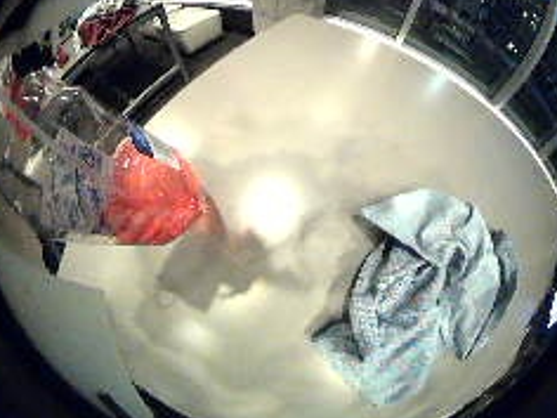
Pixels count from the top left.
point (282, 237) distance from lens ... 0.213 meters
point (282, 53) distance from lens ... 0.284 meters
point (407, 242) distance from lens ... 0.159 meters
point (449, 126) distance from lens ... 0.250 meters
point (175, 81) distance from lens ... 1.045 meters
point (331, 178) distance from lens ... 0.228 meters
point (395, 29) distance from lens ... 0.822 meters
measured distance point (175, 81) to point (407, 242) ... 1.636 meters
